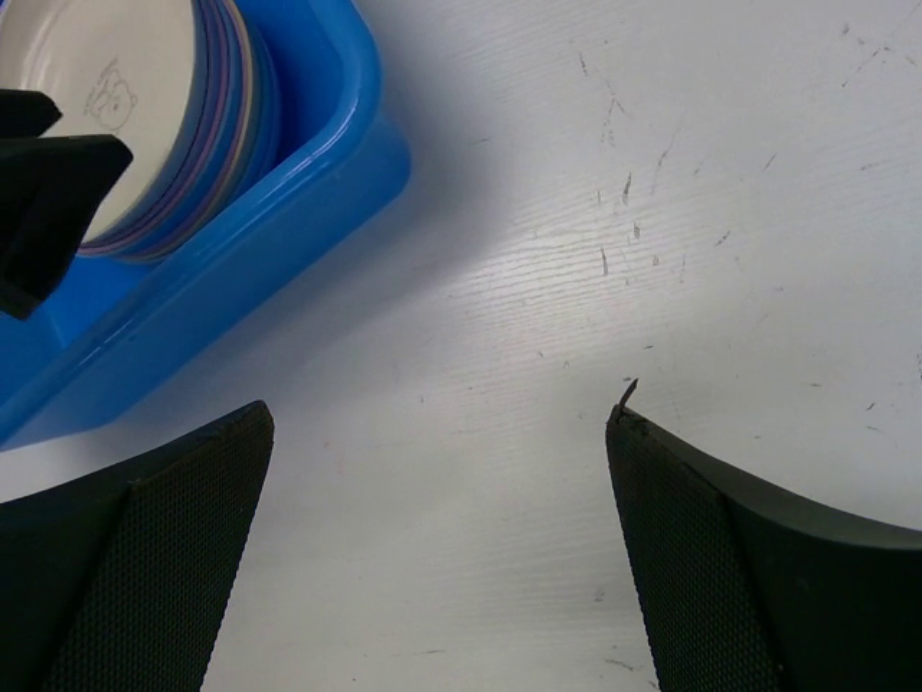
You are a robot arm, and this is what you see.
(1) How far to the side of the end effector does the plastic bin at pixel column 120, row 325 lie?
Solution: left by 16.7 centimetres
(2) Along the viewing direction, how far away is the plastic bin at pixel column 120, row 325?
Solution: ~28.3 centimetres
